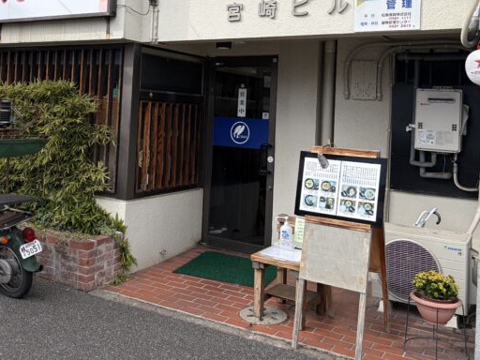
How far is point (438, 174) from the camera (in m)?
4.699
